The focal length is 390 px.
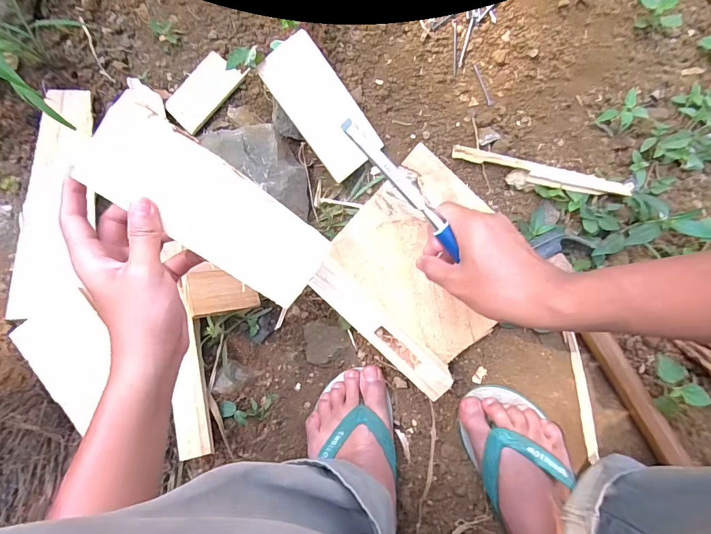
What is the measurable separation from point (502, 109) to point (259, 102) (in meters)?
0.305

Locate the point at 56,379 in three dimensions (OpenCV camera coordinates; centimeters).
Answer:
(-35.0, 13.1, 46.0)

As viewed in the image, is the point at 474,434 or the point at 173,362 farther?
the point at 474,434

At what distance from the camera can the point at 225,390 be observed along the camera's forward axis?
0.474 meters

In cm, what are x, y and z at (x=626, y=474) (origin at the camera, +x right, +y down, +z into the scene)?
(22.0, 16.8, 31.9)

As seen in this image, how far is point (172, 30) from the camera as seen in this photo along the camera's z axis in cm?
54.8

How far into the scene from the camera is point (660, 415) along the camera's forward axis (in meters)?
0.417

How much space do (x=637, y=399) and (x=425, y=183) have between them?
0.329 metres

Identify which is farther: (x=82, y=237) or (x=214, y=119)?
(x=214, y=119)

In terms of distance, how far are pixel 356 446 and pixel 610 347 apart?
0.302 meters

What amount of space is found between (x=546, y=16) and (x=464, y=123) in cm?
13.8

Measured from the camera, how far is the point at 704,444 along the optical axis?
0.415 metres

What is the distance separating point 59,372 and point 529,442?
0.547m

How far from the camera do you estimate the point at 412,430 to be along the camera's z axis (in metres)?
0.476

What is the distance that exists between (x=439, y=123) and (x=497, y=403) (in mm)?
334

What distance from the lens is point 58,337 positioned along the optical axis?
47.5 cm

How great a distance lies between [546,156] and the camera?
1.590ft

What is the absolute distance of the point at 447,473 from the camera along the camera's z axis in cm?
46.4

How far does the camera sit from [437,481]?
0.474 m

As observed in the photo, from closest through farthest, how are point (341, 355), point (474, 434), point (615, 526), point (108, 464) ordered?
point (108, 464) < point (615, 526) < point (474, 434) < point (341, 355)

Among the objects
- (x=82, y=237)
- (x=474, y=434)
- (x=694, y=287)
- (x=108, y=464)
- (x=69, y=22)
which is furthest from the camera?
(x=69, y=22)

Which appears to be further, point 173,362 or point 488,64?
point 488,64

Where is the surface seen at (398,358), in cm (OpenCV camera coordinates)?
(4.6, 9.8, 42.2)
